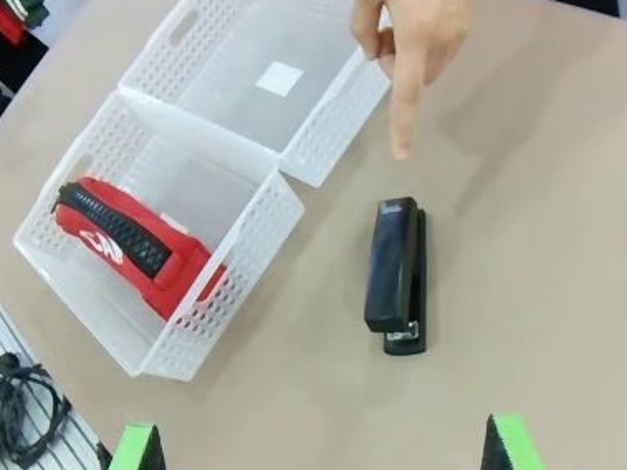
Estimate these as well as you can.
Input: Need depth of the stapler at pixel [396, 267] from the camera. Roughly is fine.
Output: Roughly 17 inches from the viewpoint.
